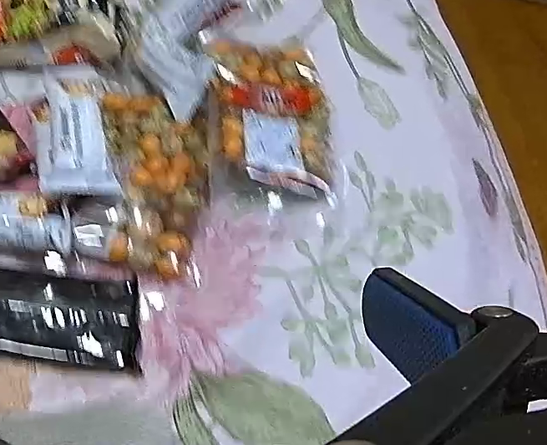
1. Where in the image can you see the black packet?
(52, 319)
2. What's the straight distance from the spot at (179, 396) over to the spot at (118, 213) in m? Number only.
0.117
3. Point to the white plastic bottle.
White plastic bottle not visible
